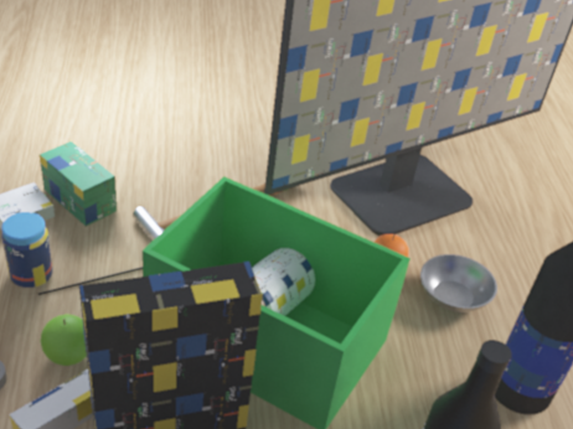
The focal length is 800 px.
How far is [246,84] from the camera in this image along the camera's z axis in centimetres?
170.9

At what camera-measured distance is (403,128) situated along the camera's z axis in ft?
4.435

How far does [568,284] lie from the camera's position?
97.6 cm

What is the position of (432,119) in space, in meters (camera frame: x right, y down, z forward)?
(0.243, -0.158, 1.379)

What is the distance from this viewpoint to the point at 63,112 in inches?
61.74

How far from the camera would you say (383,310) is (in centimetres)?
107.6

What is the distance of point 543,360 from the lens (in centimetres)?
104.9

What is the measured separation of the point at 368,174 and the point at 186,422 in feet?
2.240

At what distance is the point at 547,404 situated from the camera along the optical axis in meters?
1.120

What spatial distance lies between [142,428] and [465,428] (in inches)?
14.89

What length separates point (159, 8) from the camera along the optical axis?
76.22 inches

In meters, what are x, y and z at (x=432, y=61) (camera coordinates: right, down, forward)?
(0.225, -0.237, 1.288)

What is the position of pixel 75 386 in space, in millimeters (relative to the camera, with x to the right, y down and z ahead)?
(-276, 224, 1016)

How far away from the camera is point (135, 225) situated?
133.7 centimetres
